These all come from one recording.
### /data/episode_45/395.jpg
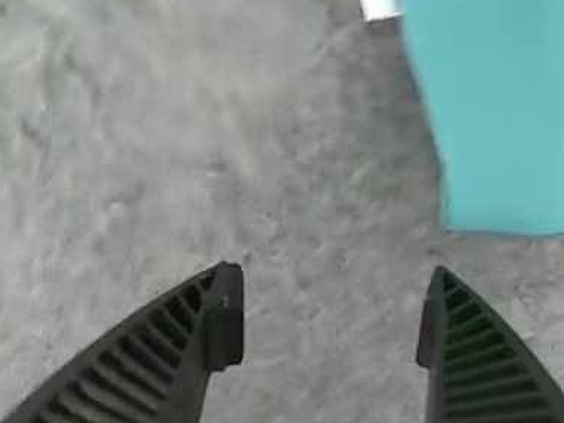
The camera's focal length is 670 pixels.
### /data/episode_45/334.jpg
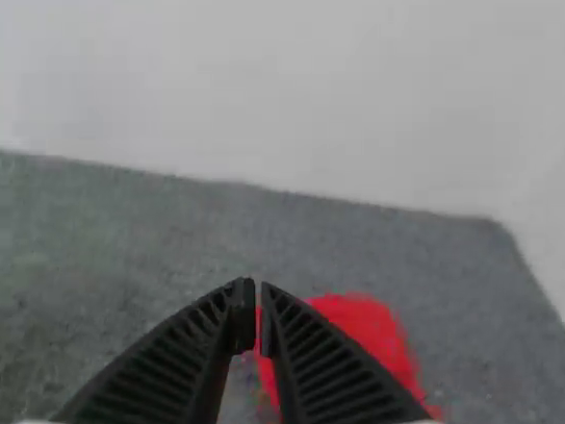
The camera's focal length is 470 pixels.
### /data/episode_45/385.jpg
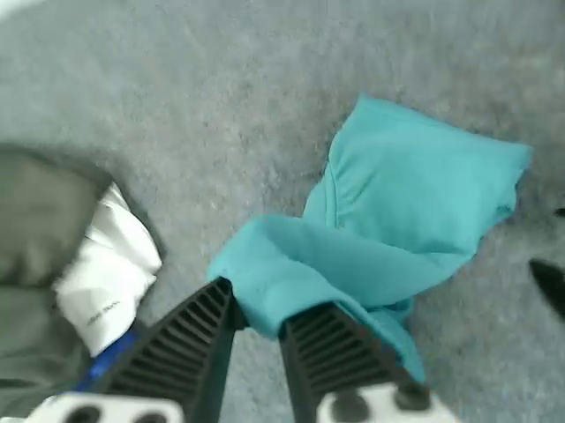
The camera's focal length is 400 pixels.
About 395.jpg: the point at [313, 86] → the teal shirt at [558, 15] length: 95 millimeters.
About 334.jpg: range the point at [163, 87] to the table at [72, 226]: 181 millimeters.
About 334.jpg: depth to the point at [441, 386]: 468 millimeters.
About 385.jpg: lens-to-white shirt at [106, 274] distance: 280 millimeters.
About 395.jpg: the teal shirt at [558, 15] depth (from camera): 231 millimeters.
